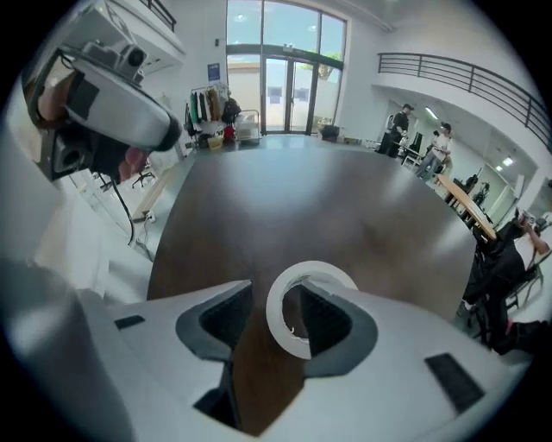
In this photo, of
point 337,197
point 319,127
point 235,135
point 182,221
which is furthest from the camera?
point 319,127

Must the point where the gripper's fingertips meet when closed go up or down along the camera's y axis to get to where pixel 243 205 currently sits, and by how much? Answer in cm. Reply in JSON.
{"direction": "up", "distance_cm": 8.8}

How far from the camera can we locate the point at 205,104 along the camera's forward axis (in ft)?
7.476

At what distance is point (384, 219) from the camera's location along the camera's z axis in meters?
0.303

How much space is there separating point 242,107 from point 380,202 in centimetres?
435.9

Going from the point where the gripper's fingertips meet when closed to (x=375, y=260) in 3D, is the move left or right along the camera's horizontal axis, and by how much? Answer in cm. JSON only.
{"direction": "right", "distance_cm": 21.7}

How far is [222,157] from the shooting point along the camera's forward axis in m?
0.502

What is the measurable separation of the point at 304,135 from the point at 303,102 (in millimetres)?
1121

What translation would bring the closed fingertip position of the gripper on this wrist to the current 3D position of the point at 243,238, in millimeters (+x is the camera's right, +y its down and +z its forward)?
(-55, -14, 147)

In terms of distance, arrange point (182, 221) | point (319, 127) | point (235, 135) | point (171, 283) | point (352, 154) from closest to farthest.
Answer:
point (171, 283)
point (182, 221)
point (352, 154)
point (235, 135)
point (319, 127)

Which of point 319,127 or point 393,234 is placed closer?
point 393,234

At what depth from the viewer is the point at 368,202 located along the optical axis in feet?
1.145

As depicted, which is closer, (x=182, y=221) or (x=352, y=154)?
(x=182, y=221)

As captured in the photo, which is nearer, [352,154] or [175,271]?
[175,271]

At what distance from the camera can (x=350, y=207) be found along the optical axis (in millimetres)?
330

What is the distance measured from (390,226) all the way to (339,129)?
16.199 ft

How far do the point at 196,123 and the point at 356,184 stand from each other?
150.89 inches

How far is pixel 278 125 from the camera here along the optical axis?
12.220 feet

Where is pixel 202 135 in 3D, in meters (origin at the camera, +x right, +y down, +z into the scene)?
(-1.971, -2.286, 2.914)

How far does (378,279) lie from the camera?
200mm

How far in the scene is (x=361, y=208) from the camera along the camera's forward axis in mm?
329

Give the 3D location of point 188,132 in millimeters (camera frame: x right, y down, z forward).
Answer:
(-2272, -2282, 2685)

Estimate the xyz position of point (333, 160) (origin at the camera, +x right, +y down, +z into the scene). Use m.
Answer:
(0.268, -0.272, 0.541)

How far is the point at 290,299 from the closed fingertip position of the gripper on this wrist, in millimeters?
124

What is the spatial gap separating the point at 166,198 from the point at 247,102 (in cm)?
345.8

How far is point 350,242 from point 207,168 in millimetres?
511

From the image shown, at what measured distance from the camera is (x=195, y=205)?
30.6cm
